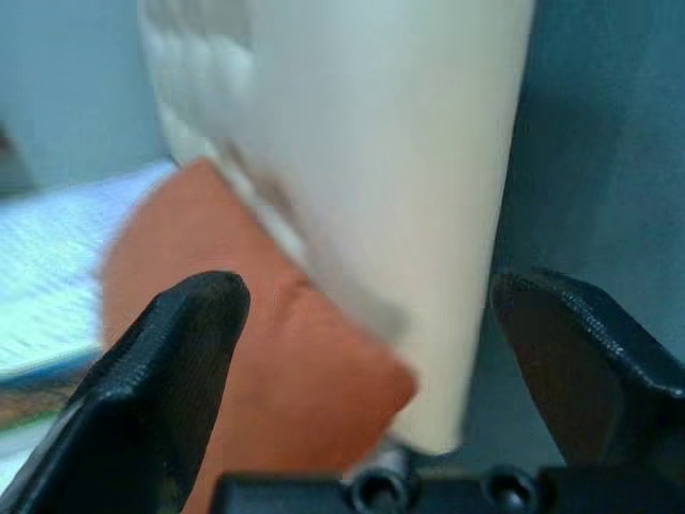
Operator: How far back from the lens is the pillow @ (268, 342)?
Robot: Approximately 0.277 metres.
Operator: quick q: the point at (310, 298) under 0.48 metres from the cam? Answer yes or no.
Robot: Yes
